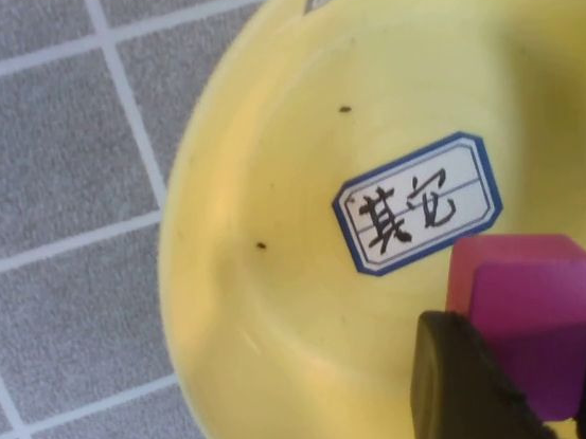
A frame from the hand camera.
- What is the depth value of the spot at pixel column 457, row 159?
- Roughly 14.9 centimeters from the viewpoint.
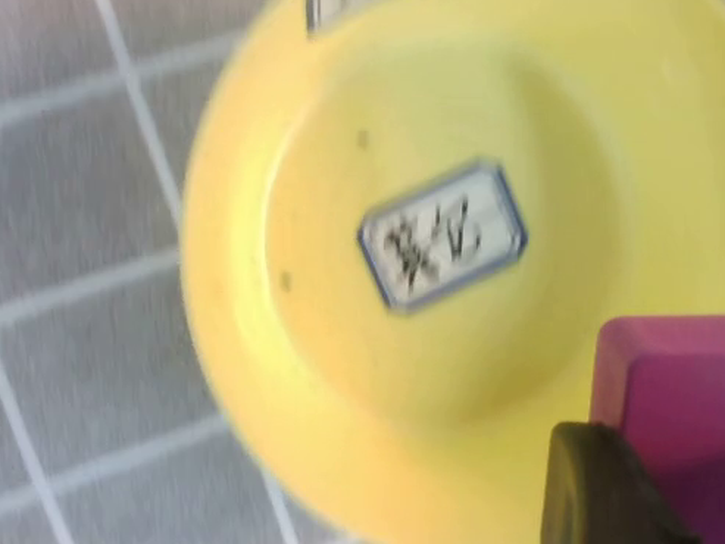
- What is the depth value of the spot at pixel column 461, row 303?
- Roughly 20.9 centimeters from the viewpoint.
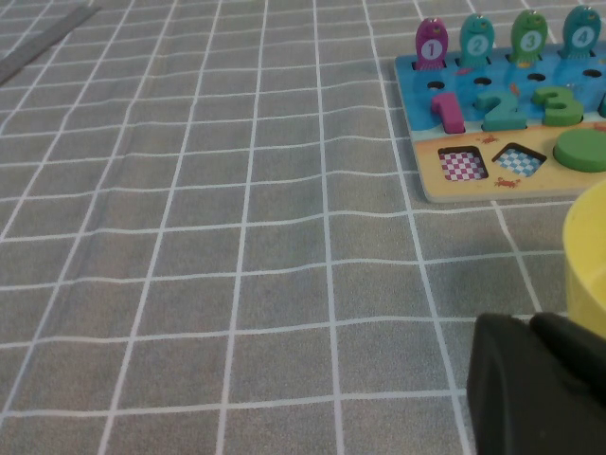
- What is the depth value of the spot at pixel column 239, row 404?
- Roughly 24.1 centimeters from the viewpoint.
